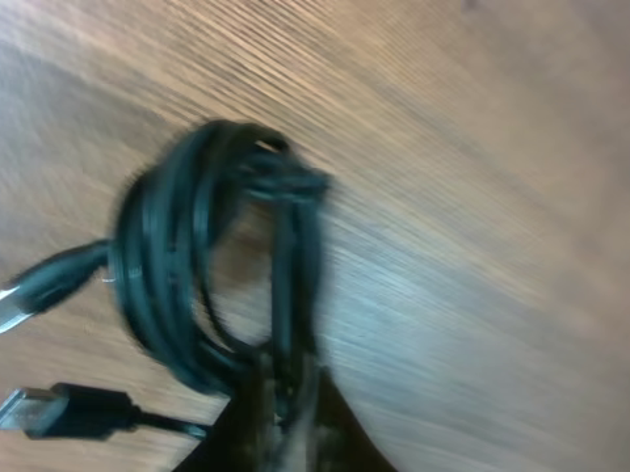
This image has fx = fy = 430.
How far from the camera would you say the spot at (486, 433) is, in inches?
10 inches

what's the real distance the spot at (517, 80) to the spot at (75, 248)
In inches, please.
9 inches

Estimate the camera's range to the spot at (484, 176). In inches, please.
9 inches

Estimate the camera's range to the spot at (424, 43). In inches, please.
8 inches

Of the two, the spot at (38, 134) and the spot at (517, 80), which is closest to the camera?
the spot at (38, 134)

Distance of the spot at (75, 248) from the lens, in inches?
6 inches

